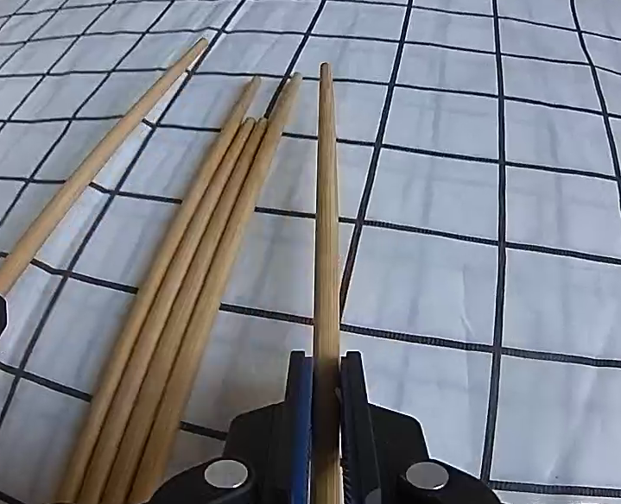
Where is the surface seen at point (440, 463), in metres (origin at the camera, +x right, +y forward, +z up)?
(0.021, 0.078, -0.034)

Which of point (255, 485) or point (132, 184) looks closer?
point (255, 485)

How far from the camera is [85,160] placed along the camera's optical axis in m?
0.192

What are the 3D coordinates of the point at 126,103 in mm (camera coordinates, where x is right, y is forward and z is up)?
(-83, 224, 67)

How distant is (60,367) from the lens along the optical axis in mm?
149

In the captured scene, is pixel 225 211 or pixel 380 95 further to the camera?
pixel 380 95

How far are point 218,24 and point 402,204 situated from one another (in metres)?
0.157

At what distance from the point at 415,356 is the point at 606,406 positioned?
0.188 feet

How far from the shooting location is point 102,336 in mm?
155

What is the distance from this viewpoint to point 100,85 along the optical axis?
0.784ft

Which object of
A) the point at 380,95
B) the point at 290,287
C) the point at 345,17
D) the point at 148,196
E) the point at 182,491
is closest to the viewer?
the point at 182,491

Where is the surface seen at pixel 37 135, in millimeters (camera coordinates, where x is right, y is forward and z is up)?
(-128, 221, 54)

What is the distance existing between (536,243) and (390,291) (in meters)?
0.052

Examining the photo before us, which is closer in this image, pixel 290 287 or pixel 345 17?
pixel 290 287

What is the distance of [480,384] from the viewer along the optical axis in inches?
5.36

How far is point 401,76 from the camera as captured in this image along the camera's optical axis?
22.1 cm

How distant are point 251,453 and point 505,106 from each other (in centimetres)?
17.7

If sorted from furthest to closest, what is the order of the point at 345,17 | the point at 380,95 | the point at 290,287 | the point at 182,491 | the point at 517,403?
1. the point at 345,17
2. the point at 380,95
3. the point at 290,287
4. the point at 517,403
5. the point at 182,491

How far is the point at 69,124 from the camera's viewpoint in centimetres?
22.2

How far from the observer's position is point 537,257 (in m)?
0.159

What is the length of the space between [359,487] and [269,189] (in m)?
0.126

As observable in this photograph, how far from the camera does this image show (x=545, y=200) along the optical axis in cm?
17.2
